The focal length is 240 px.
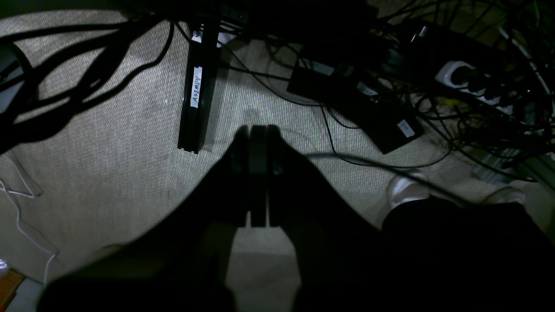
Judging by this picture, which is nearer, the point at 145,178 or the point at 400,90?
the point at 400,90

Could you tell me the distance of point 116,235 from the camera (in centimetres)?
88.0

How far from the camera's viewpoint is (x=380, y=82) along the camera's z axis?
522mm

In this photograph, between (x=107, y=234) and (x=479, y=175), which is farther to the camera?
(x=107, y=234)

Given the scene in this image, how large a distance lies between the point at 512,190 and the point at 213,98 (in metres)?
0.813

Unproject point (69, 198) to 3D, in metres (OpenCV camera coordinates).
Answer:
(-0.707, 0.142, 0.796)

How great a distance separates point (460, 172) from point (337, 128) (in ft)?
1.165

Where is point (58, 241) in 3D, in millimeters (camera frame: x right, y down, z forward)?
(-851, 329, 908)

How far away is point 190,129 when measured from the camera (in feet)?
2.041

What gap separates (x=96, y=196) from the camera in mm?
790

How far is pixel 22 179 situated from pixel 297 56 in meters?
0.961

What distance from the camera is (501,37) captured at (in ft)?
1.595

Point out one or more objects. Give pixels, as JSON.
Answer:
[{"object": "power strip", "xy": [468, 78]}]

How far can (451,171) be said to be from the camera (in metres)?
0.630

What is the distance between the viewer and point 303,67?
1.743 ft

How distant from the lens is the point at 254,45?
1.791 feet

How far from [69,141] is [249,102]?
55.9cm
